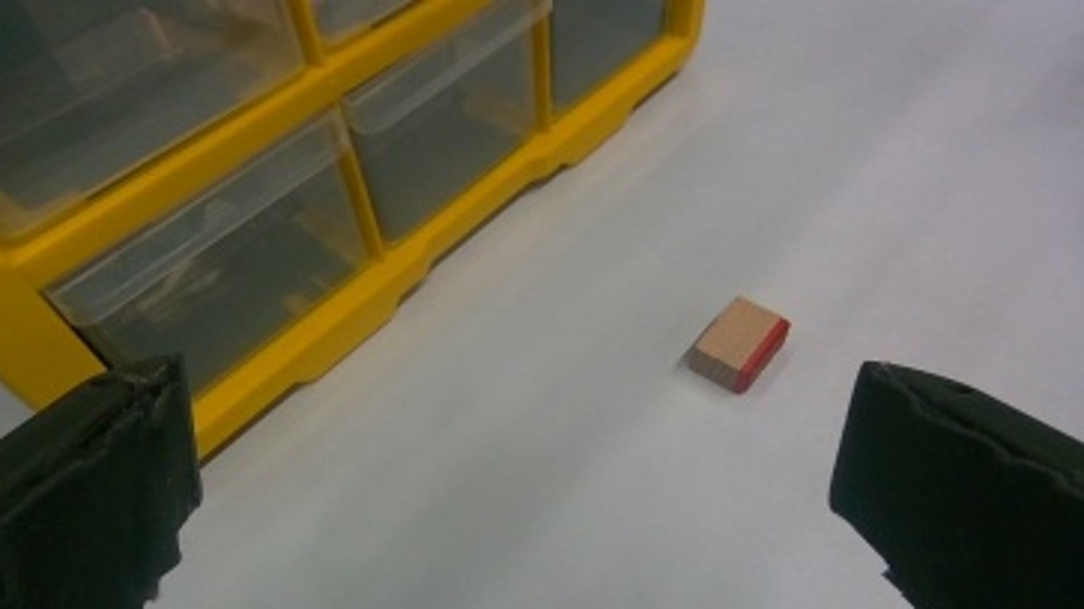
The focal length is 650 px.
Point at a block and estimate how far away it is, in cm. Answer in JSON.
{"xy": [742, 344], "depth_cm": 26.0}
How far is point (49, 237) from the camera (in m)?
0.190
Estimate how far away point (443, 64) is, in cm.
26.1
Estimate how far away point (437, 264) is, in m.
0.334
